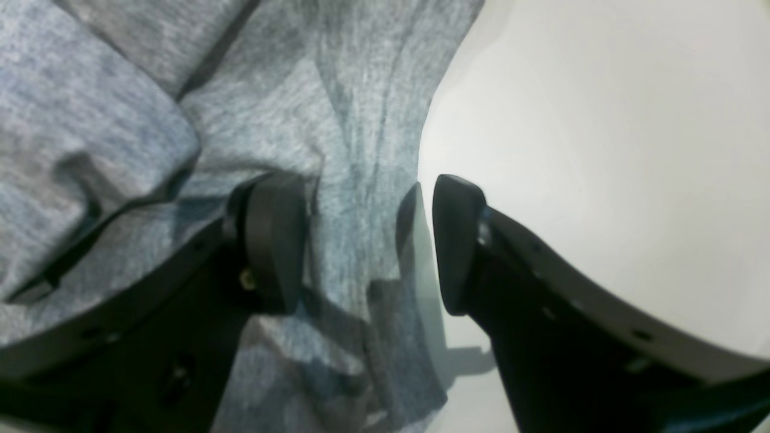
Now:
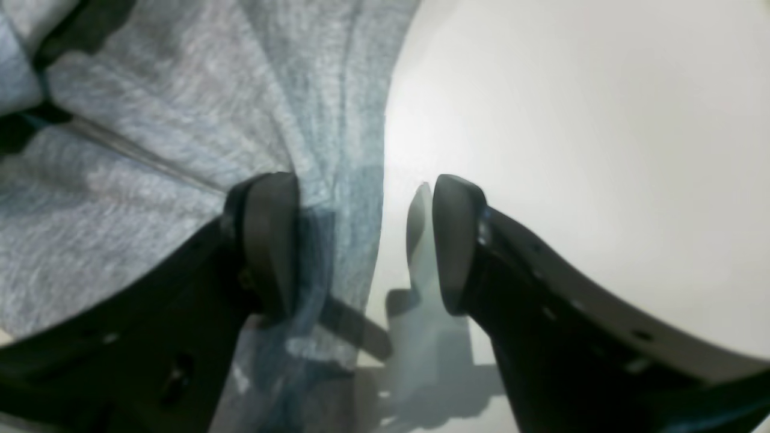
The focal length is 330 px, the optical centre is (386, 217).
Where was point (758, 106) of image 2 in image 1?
[687, 73]
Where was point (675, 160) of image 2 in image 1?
[608, 126]
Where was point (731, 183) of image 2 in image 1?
[659, 148]
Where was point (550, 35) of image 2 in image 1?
out of view
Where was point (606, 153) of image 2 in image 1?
[542, 119]
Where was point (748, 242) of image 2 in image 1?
[674, 204]
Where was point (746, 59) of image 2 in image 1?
[676, 26]
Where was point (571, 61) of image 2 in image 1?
[508, 26]
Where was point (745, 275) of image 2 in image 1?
[671, 236]
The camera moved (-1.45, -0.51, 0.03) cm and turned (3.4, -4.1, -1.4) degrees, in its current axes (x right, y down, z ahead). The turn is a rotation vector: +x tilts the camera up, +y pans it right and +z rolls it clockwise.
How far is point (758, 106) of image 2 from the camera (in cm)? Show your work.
Match in image 1: (687, 73)
Lens distortion: too large to triangulate
Depth by eye ≈ 14.4 cm
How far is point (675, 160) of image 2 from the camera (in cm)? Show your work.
Match in image 1: (608, 126)
Lens distortion: small
With the camera's turn undone = (608, 126) rotated by (-3.4, 4.1, 1.4) degrees = (643, 148)
Parallax in x = 643 - 675 = -32 px
Pixels from centre = 643 - 386 = 257 px
Depth = (focal length × move right - pixels from centre × move ahead) / parallax = (330 × (-1.45) - 257 × 0.03) / (-32) = (-478.5 - 7.71) / (-32) = -486.21 / (-32) = 15.2 cm
